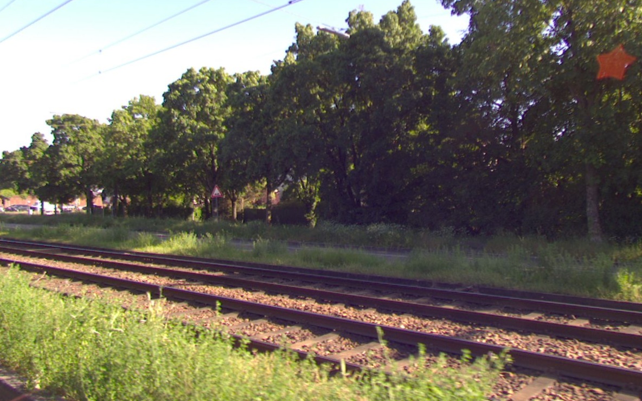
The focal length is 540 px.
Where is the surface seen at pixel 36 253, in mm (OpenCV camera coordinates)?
(-11170, 2041, 21627)

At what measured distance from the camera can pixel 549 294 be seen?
8.98m

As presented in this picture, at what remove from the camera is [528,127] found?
24351mm

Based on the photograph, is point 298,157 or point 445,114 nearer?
point 445,114

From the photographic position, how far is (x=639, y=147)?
71.9ft

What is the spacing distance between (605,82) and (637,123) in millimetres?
2348

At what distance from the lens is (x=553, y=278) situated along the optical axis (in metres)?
9.70

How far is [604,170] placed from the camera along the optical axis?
20.4m

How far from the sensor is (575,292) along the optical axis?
8757 mm

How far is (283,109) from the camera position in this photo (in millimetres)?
28659

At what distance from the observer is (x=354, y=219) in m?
35.0

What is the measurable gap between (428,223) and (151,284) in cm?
1957

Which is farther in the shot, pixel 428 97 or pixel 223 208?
pixel 223 208

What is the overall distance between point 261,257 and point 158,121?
3220cm

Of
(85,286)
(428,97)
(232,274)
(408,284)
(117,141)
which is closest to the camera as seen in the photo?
(408,284)

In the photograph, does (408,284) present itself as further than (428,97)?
No

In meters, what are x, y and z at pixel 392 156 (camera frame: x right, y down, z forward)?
(3.61, -2.14, 27.24)

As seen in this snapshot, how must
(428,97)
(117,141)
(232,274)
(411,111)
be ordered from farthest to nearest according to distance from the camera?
(117,141), (428,97), (411,111), (232,274)

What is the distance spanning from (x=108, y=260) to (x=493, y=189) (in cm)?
1722

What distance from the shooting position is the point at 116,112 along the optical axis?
49.2 m

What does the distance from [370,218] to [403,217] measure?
1.88 meters

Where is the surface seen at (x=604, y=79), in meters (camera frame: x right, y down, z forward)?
(11.70, -4.85, 21.93)

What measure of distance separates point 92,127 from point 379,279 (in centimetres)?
5909
